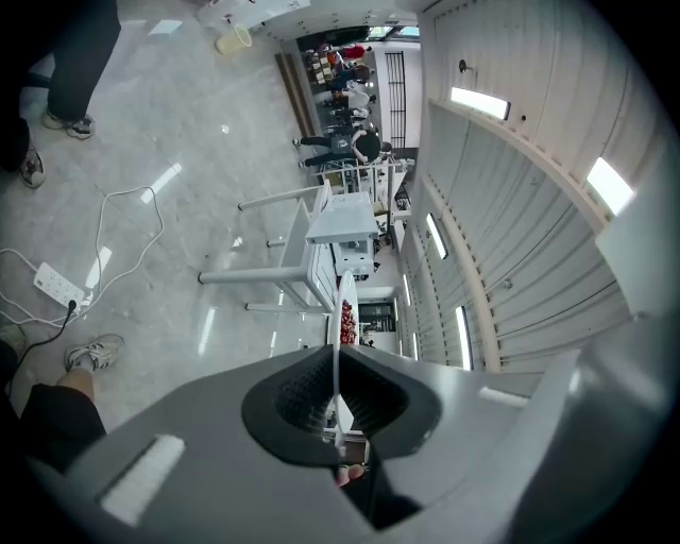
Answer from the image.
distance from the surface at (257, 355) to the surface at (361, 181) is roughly 4.20 m
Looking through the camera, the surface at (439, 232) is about 2.88 m away.
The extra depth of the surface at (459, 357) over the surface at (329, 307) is 1.64 m.
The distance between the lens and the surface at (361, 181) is 3.80 m.
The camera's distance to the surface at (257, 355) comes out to 1.27 m.
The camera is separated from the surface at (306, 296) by 1.07 m.
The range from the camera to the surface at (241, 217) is 1.19 m.
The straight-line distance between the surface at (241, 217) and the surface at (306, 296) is 0.87 m.
